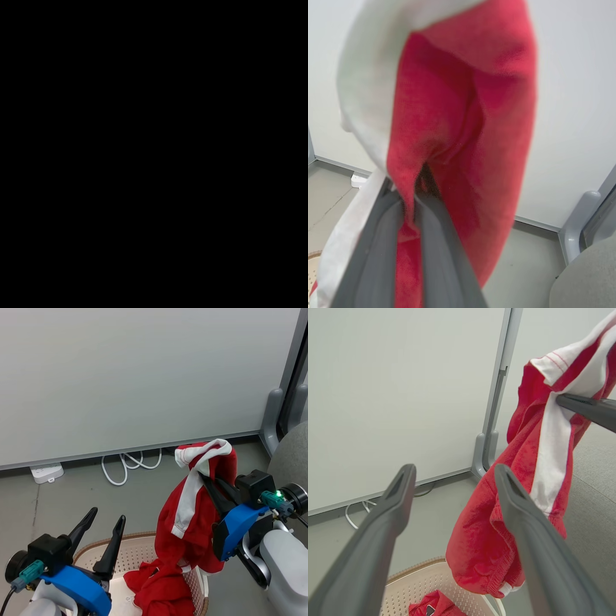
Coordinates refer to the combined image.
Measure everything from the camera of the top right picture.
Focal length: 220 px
Q: Tell me how far into the scene the spot at pixel (594, 204) sits, measured from the camera. Answer in meters.
A: ~0.657 m.
Q: Calculate the distance from the spot at pixel (568, 168) to the spot at pixel (594, 204). Answer in meters.
A: ~0.132 m.
Q: So is the spot at pixel (614, 108) further from the camera than 0.4 m, would you say? (yes/no)
A: Yes.
Q: how far away is the spot at pixel (585, 70) from the camera in this shot
Answer in meters.
A: ~0.502 m.
Q: How far back from the lens is the spot at pixel (532, 218)? Answer in meters.
A: ~0.725 m.
